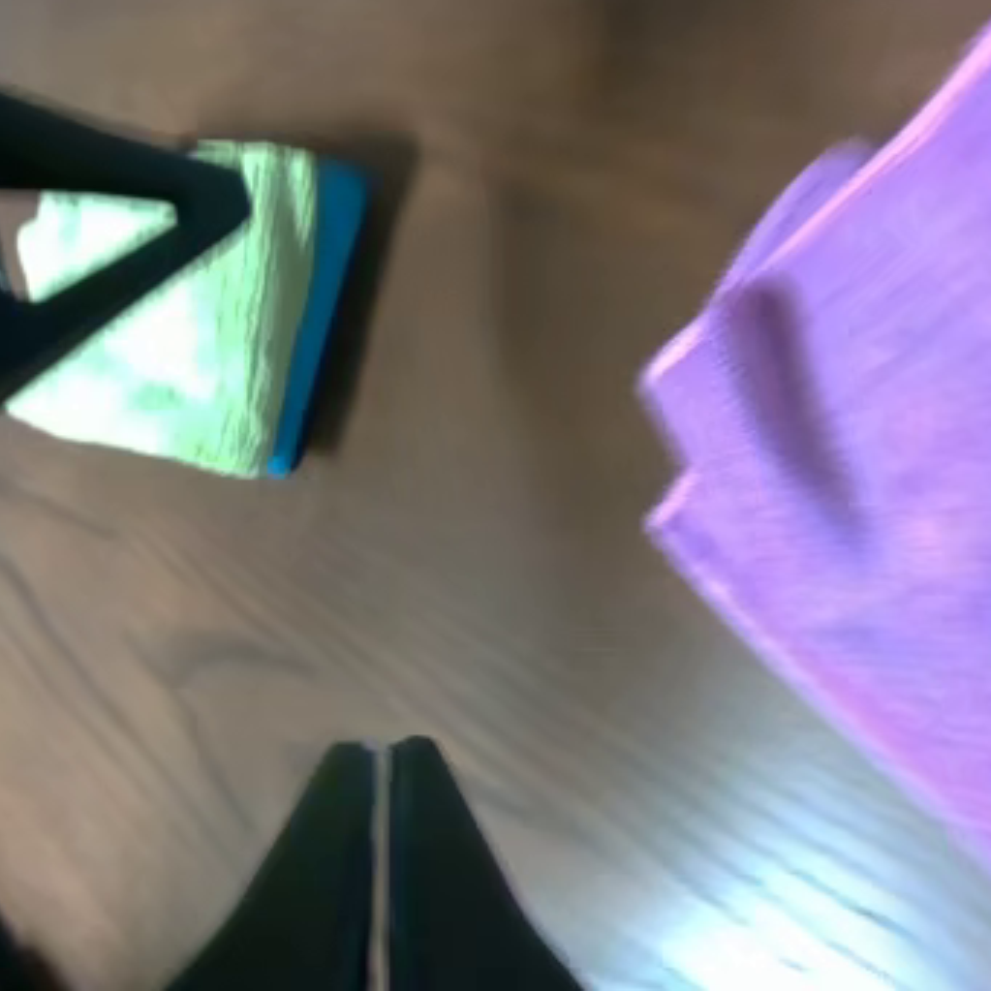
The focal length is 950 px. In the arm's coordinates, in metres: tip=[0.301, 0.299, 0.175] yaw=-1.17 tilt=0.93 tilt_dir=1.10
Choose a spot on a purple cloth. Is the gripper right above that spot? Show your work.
Purple cloth: pixel (980, 390)
Where the gripper would land: (863, 744)
Gap right in the picture ≈ 0.039 m
Gap up in the picture ≈ 0.074 m
Picture right, in the arm's axes = (cos(yaw), sin(yaw)) = (cos(-1.17), sin(-1.17)) = (0.390, -0.921)
Picture up, in the arm's axes = (-sin(yaw), cos(yaw)) = (0.921, 0.390)
Move = gap right × picture right + gap up × picture up = 0.039 × (0.390, -0.921) + 0.074 × (0.921, 0.390) = (0.083, -0.007) m
Goal = tip + move = (0.301, 0.299) + (0.083, -0.007) = (0.384, 0.292) m
Length of the move = √(0.083² + (-0.007)²) = 0.083 m
Lined up (within 0.02 m)? 0.083 ≥ 0.02, so no
